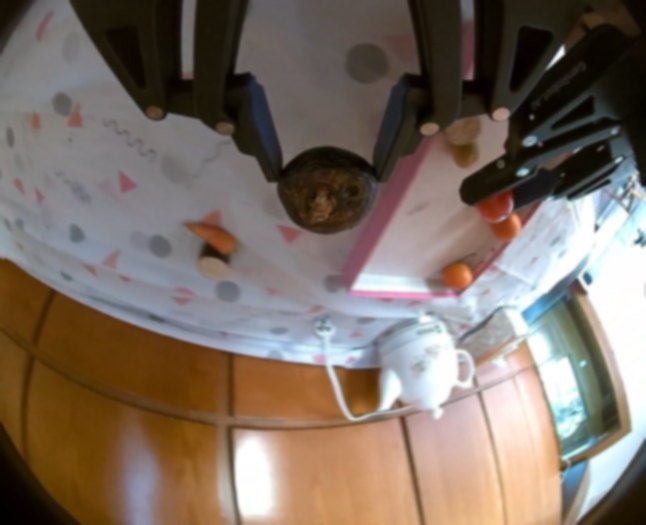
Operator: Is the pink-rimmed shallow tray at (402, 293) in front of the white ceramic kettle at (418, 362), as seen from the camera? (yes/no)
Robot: yes
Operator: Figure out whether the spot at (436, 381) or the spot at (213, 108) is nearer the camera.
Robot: spot at (213, 108)
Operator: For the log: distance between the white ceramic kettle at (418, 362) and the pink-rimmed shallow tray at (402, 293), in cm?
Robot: 17
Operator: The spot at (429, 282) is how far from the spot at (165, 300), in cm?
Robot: 39
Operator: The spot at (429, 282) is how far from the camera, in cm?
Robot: 33
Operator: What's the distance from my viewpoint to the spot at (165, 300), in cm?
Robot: 31
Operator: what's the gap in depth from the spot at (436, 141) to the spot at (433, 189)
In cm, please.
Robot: 4
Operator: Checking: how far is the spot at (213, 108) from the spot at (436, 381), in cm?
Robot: 46
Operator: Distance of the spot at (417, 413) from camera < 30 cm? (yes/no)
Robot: no
